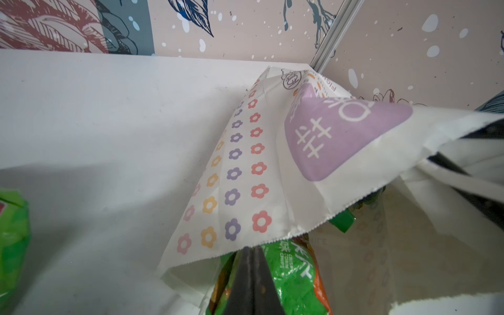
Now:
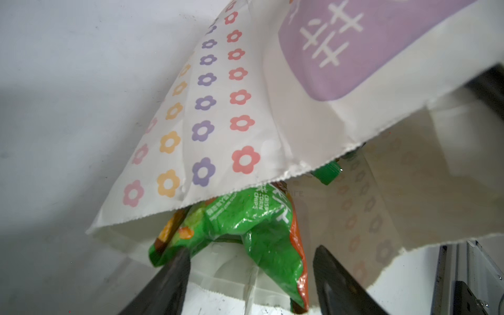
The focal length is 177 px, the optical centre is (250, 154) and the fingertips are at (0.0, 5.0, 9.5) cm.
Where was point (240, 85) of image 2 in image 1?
[259, 158]
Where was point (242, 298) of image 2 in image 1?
out of view
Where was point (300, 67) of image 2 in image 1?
[296, 155]
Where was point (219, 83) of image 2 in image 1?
[244, 156]
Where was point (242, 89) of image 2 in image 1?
[260, 161]
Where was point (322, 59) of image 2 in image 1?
[309, 152]
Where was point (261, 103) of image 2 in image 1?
[273, 174]
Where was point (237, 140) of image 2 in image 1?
[256, 205]
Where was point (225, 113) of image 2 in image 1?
[248, 182]
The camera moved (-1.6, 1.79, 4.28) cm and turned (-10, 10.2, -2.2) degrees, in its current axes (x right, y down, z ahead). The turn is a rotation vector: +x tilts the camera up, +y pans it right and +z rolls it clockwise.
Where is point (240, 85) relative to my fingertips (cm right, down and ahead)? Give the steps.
In image 1: (259, 158)
Lens distortion: small, but non-square pixels can throw off triangulation
Depth by eye ~ 11.3 cm
Right of the camera ~ -0.7 cm
Down from the camera ~ -4.1 cm
Offset = (right, down, depth) - fingertips = (-0.7, -4.1, 11.3) - (0.0, 5.0, 9.5) = (-0.7, -9.1, 1.8) cm
If I closed now, would that point be between the fingertips? no
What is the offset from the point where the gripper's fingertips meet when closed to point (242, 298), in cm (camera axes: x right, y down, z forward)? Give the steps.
In image 1: out of view, so can't triangulate
Depth by eye ~ 15.3 cm
Right of the camera ~ -0.7 cm
Down from the camera ~ 11.7 cm
Offset = (right, down, depth) - fingertips = (-0.7, 11.7, 15.3) - (0.0, 5.0, 9.5) = (-0.7, 6.7, 5.8) cm
If I closed now, would that point be between the fingertips? no
